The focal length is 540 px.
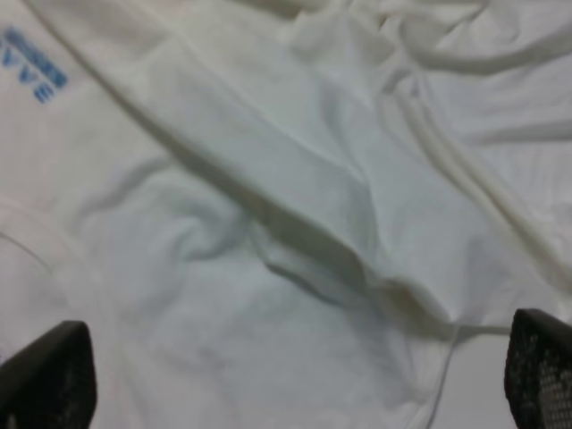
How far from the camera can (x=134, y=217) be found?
34.4cm

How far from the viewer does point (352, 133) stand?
373 mm

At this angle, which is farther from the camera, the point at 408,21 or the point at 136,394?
the point at 408,21

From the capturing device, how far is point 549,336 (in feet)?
0.338

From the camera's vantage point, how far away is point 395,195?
0.363 metres

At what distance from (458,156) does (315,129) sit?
0.102 m

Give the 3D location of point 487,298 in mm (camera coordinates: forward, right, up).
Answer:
(349, 131, -52)

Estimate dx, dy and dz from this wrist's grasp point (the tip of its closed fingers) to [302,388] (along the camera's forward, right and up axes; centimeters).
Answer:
(20.5, 0.6, -7.1)

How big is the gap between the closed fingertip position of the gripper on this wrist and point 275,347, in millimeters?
215

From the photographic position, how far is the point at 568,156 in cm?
38.5

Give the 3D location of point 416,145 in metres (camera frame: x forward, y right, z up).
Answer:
(0.376, 0.092, 0.051)

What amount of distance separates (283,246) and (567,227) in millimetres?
195

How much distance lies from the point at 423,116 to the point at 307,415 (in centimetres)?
21.5

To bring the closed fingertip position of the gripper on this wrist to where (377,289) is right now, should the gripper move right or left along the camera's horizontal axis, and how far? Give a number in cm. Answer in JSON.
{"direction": "right", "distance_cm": 5.5}

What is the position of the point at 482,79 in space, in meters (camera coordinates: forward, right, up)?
(0.396, 0.144, 0.101)

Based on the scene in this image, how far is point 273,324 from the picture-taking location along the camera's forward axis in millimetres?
333

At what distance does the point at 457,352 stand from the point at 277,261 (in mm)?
126

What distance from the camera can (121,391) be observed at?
0.320 metres

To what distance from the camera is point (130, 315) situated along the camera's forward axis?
1.087ft

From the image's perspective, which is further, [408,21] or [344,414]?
[408,21]

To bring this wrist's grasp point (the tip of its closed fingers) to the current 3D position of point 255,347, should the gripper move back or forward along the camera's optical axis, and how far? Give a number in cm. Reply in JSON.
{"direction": "forward", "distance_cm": 20.9}

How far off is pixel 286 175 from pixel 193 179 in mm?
70

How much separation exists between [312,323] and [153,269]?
0.344 ft

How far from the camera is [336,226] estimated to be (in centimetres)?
31.3
